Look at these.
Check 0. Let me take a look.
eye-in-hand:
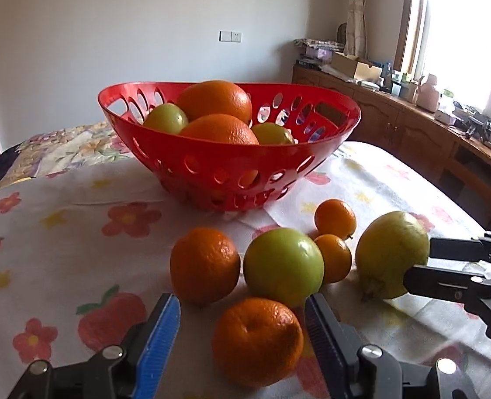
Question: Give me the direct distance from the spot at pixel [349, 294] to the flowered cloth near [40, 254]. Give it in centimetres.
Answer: approximately 24.9 centimetres

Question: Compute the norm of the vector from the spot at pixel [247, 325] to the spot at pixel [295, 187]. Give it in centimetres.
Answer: approximately 20.2 centimetres

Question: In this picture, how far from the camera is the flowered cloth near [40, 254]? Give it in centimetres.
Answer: approximately 17.2 centimetres

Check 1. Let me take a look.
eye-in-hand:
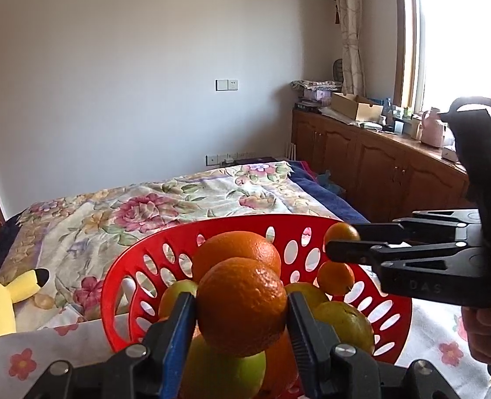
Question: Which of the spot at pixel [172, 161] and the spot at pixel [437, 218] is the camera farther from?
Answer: the spot at pixel [172, 161]

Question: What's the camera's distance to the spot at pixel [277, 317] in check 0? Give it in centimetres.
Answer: approximately 11.3 centimetres

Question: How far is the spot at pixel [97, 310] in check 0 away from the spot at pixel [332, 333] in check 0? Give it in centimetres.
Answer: approximately 14.3 centimetres

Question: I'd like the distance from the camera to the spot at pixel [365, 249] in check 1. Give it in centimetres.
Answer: approximately 17.5 centimetres

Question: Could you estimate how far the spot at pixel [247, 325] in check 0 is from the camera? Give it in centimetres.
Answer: approximately 10.9 centimetres

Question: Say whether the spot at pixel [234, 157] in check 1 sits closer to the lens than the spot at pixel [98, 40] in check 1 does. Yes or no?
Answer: no

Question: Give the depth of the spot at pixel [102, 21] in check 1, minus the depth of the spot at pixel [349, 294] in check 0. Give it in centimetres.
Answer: 113.2 centimetres

